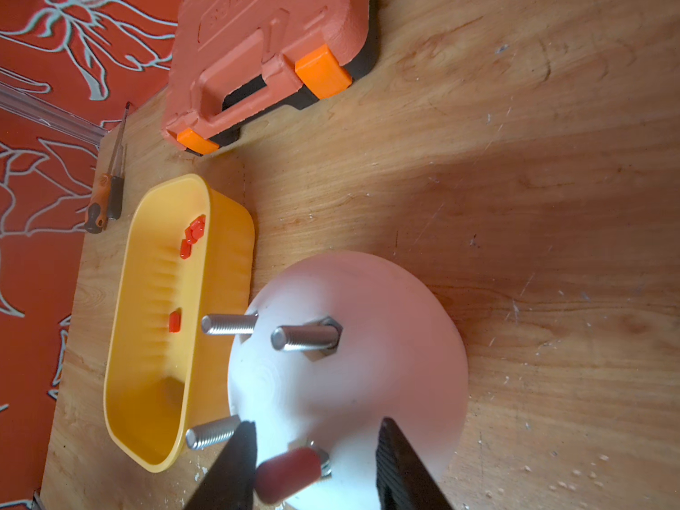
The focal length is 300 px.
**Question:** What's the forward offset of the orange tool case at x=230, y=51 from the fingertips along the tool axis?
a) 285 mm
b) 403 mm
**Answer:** a

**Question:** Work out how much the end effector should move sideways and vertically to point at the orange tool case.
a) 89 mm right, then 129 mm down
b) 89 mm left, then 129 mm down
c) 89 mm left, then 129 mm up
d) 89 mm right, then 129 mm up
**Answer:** c

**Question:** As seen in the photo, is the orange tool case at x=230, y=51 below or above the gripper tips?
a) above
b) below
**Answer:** a

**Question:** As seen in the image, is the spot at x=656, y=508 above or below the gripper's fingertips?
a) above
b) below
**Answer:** b

